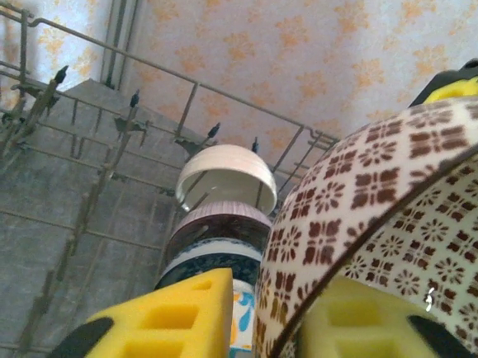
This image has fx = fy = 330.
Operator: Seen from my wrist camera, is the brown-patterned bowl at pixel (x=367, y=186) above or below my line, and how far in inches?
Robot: 1.7 inches up
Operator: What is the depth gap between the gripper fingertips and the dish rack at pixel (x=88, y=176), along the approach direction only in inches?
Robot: 11.6 inches
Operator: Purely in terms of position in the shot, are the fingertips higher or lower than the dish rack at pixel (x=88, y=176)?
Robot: Lower
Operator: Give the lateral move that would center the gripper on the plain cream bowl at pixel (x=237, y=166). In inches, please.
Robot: 1.1 inches to the left
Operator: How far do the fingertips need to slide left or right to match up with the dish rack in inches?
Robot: 9.0 inches to the left
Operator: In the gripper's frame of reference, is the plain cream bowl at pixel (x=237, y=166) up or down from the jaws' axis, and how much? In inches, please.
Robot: 3.1 inches down
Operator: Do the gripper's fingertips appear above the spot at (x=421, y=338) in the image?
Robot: Yes
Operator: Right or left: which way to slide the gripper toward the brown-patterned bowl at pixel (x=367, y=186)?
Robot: Right
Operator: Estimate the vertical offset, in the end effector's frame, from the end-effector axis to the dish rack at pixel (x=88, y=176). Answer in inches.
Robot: 5.1 inches down
